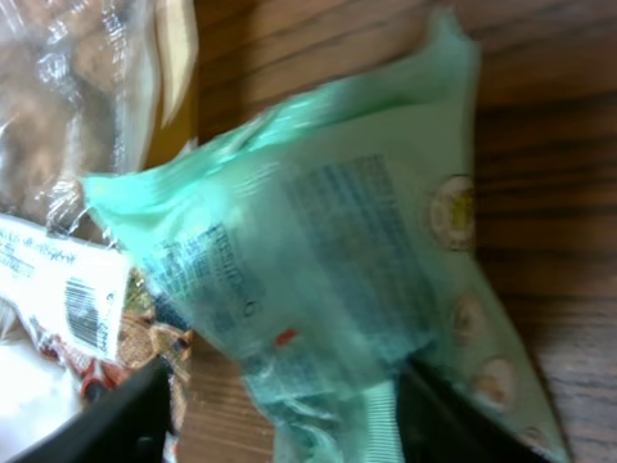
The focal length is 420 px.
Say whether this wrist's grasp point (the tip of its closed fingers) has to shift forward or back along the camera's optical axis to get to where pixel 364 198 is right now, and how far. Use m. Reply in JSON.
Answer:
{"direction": "back", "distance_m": 0.020}

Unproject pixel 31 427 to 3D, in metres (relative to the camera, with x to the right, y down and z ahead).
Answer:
(-0.113, 0.080, 0.163)

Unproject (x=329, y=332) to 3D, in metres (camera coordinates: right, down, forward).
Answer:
(0.004, 0.020, 0.082)

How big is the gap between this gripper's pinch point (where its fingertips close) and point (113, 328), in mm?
54

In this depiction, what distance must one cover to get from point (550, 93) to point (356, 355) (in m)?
0.064

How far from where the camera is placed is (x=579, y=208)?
3.50 inches

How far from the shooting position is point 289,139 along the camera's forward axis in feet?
0.238

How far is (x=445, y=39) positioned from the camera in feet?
0.280

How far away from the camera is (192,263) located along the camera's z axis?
0.252ft

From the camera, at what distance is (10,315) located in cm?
15.2

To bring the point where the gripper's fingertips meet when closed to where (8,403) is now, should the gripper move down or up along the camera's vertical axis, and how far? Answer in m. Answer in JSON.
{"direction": "down", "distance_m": 0.035}

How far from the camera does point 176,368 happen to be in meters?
0.114

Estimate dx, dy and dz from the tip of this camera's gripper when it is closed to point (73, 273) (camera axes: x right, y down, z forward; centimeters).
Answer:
(-6.1, -2.2, 2.0)

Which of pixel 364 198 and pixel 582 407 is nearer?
pixel 364 198

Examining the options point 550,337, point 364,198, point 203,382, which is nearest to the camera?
point 364,198

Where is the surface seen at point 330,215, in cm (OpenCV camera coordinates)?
(0.4, -0.3, 7.4)

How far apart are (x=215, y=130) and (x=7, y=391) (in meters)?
0.140

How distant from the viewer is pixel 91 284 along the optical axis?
4.49 inches

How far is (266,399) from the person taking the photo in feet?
0.295

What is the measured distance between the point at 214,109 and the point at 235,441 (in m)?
0.120

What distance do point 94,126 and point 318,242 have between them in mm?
70

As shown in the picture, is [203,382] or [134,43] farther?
[203,382]

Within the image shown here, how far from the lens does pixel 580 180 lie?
0.087 metres

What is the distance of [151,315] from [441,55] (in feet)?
0.312

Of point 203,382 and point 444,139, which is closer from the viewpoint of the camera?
point 444,139

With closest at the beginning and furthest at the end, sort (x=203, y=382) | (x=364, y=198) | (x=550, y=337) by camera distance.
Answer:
(x=364, y=198) < (x=550, y=337) < (x=203, y=382)

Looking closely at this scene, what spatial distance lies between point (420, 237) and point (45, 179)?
101 millimetres
